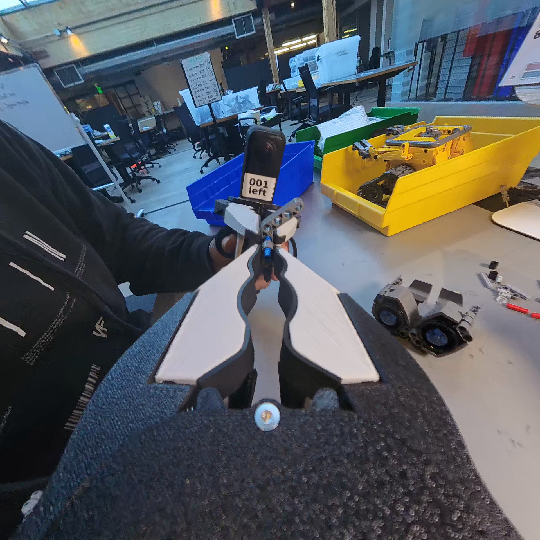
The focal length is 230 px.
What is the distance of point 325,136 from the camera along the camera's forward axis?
2.237 ft

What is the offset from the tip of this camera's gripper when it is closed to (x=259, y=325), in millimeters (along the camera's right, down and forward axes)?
(-14, 88, 147)

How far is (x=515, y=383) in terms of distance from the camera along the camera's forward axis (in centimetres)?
19.1

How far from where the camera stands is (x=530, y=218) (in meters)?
0.331

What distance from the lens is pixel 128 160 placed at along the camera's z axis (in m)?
3.783

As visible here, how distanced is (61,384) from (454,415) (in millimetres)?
326

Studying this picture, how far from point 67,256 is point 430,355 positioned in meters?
0.393

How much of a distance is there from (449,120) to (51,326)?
0.733 meters

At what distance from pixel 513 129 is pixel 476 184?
0.147m

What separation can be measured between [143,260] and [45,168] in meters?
0.161

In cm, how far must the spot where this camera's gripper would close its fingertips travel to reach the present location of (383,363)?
10.1

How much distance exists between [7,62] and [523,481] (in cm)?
831.7

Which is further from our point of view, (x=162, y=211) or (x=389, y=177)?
(x=162, y=211)

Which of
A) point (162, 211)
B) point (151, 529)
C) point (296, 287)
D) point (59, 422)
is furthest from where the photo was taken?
point (162, 211)

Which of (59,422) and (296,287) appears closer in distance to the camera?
(296,287)

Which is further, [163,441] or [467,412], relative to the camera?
[467,412]

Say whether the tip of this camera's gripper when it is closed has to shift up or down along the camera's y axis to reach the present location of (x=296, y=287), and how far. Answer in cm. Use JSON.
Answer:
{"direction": "down", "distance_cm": 2.2}

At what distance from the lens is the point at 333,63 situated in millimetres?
3346

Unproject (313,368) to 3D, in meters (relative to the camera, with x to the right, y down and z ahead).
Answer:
(0.013, 0.029, 0.066)

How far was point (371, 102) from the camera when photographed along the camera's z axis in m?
4.595

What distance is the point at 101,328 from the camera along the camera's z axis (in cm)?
24.7

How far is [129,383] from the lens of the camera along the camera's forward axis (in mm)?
62

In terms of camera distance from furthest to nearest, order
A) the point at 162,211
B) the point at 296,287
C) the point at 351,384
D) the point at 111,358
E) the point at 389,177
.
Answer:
1. the point at 162,211
2. the point at 389,177
3. the point at 111,358
4. the point at 296,287
5. the point at 351,384

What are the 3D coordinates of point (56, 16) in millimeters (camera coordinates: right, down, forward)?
(-4410, -5243, 4690)

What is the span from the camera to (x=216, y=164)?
415.0 centimetres

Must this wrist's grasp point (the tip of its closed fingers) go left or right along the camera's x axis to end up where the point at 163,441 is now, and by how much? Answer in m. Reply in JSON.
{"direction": "left", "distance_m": 0.022}

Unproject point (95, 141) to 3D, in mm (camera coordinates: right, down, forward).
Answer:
(-2705, -2002, 3517)
